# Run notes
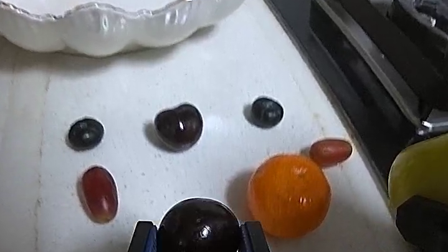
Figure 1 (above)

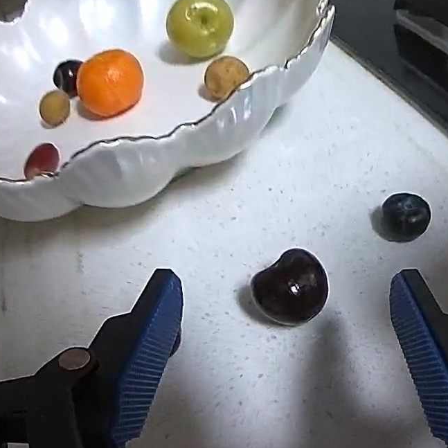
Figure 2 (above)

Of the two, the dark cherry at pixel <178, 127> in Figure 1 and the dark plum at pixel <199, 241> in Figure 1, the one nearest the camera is the dark plum.
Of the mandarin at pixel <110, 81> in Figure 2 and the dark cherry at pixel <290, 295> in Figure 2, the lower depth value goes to the dark cherry.
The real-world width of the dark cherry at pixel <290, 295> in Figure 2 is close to 28 millimeters.
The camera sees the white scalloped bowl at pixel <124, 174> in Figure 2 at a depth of 153 millimeters.
